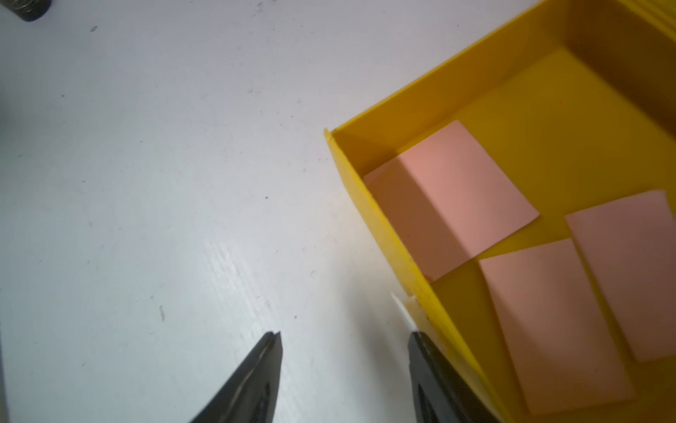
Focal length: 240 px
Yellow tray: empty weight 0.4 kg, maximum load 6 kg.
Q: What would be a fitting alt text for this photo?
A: A black gripper reaches over a white surface beside a yellow tray with pink squares inside.
Q: Tell me how far into the scene the white counter @ column 146, row 184 sits, measured from the camera. Use cm. Leave out the unit.
A: 18.8
Q: How far off is the white counter @ column 146, row 184 from the spot at column 342, row 50? Use cm. Leave out the unit.
A: 18.8
Q: Checking: how far is the point @ column 541, row 117 from the spot at column 209, row 204? Use cm. Leave out the unit.
A: 24.1
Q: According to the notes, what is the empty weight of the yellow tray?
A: The yellow tray's empty weight is 0.4 kg.
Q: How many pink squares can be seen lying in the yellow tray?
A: There are three pink squares in the yellow tray.
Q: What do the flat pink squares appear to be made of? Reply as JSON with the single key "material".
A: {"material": "paper"}
